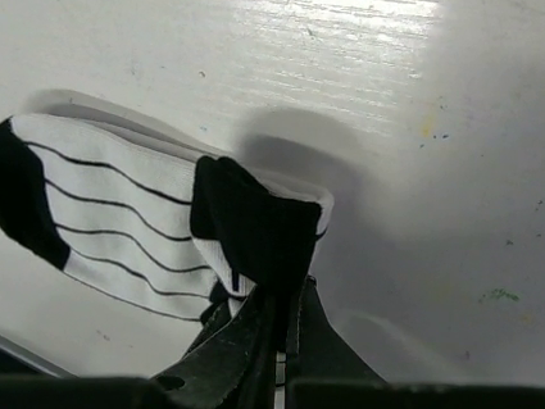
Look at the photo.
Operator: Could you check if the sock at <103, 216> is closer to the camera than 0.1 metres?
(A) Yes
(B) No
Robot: B
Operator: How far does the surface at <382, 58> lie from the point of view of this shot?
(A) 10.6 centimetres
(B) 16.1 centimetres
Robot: A
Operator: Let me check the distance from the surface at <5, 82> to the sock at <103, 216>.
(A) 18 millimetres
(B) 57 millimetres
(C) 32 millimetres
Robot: B
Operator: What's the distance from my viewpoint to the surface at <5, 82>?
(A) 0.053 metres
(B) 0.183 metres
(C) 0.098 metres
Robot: B
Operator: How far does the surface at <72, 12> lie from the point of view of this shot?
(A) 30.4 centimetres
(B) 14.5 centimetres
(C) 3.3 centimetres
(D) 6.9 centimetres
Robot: B
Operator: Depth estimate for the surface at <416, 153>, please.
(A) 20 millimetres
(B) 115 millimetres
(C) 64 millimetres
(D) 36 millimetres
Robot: B
